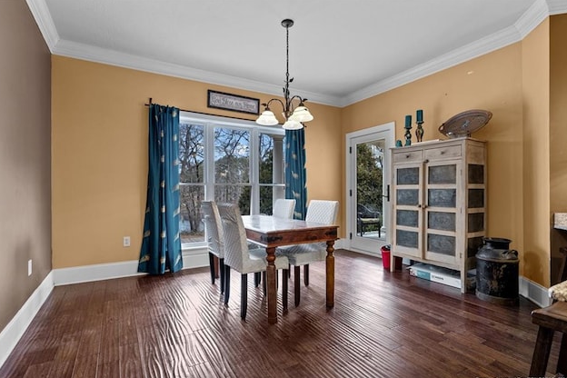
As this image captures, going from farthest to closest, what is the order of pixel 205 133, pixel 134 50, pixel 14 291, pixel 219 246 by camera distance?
pixel 205 133 > pixel 134 50 > pixel 219 246 > pixel 14 291

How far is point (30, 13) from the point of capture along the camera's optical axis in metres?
2.68

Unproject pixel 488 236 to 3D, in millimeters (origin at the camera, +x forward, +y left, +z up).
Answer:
(3494, -2360, -550)

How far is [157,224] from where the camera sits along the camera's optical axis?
393 cm

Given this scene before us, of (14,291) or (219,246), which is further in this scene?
(219,246)

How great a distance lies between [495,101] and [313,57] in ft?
7.18

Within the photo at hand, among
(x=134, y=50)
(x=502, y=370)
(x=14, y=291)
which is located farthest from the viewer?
(x=134, y=50)

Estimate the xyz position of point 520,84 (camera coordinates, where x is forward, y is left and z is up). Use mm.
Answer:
(3228, -2514, 1104)

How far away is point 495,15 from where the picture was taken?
3028mm

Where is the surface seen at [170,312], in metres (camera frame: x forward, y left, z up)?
(2.76, 1.03, -1.12)

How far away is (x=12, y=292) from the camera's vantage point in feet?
7.23

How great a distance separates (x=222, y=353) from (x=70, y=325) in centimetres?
141

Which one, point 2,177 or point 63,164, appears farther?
point 63,164

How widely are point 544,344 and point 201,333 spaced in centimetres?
212

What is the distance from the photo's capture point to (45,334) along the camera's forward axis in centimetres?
233

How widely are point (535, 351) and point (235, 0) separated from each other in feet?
10.6

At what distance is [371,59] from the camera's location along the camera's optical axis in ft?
13.2

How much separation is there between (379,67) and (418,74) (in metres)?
0.56

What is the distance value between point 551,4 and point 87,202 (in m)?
5.21

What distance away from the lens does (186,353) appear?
81.4 inches

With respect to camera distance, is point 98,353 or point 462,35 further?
point 462,35

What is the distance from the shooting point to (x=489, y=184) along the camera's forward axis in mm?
3504

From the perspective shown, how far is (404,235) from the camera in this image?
156 inches
